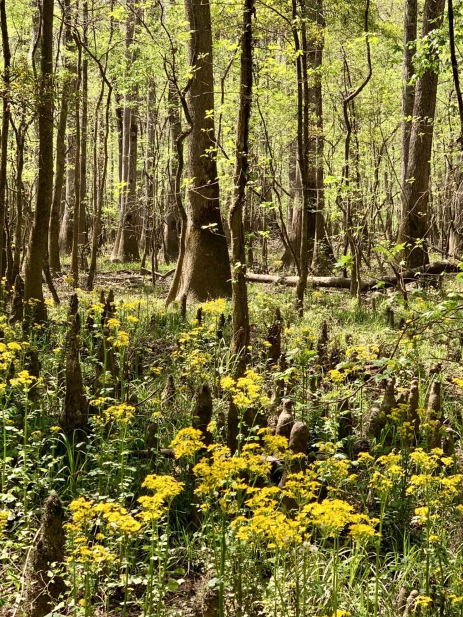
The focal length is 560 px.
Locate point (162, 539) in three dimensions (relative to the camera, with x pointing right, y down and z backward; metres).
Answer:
(-0.34, 1.14, -2.74)

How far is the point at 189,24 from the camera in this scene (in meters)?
9.31

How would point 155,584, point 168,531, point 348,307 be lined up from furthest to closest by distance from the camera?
point 348,307 → point 168,531 → point 155,584

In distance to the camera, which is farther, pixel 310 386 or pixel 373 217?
pixel 373 217

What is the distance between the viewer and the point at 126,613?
8.82 ft

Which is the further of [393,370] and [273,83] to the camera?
[273,83]

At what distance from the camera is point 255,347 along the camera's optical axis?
6923 mm

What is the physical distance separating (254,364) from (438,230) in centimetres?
2026

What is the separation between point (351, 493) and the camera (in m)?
3.95

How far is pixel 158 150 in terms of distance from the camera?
12160 millimetres

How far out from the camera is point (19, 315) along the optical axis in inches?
285

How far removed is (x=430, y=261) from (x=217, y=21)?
7.10m

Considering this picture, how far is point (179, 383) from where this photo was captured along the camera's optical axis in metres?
5.73

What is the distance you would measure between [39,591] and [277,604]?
3.50 ft

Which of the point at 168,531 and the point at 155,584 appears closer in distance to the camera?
the point at 155,584

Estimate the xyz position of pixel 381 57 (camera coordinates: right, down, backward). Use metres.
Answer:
(5.31, -8.89, -19.81)

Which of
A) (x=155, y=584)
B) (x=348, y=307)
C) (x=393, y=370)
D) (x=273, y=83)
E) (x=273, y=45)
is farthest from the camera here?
(x=273, y=83)

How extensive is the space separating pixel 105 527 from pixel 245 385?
4.68 feet

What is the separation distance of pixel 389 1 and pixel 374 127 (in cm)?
1389

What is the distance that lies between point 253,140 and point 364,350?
11.8 ft

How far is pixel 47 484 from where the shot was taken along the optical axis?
370cm

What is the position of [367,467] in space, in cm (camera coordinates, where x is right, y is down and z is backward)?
(98, 114, -400)

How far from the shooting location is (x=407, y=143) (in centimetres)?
1324
